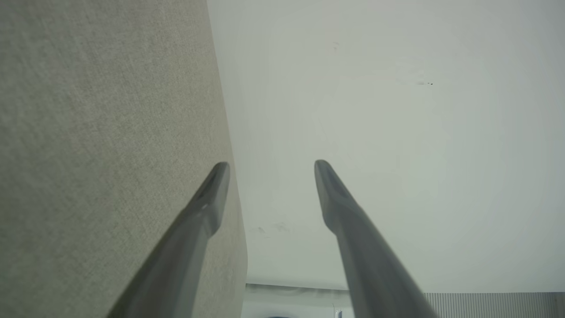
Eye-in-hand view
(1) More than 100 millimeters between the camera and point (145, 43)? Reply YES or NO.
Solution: YES
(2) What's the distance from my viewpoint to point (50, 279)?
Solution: 11.4 centimeters
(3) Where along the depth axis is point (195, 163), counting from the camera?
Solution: 27.5 centimeters
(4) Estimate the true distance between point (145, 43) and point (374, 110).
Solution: 60.2 centimeters
